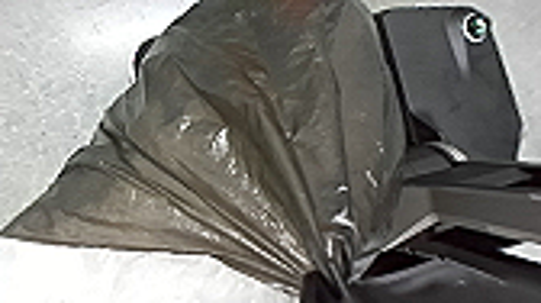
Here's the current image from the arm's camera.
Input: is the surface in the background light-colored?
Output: Yes, the background surface is whitish.
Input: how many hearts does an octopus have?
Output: An octopus has three hearts.
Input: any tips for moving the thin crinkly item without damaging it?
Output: Hold it by the gathered part and move slowly so the thin film doesn't snag or tear.
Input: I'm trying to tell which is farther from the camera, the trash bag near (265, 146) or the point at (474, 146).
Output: the point at (474, 146)
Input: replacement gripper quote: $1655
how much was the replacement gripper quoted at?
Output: $1655
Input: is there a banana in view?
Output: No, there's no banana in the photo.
